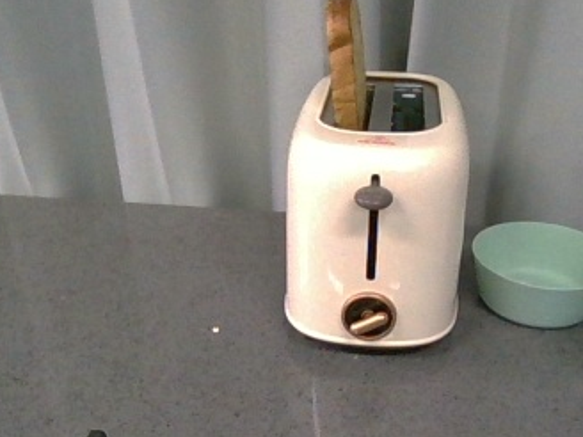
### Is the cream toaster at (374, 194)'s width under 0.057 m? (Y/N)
N

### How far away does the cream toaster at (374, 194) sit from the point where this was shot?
Roughly 44.8 cm.

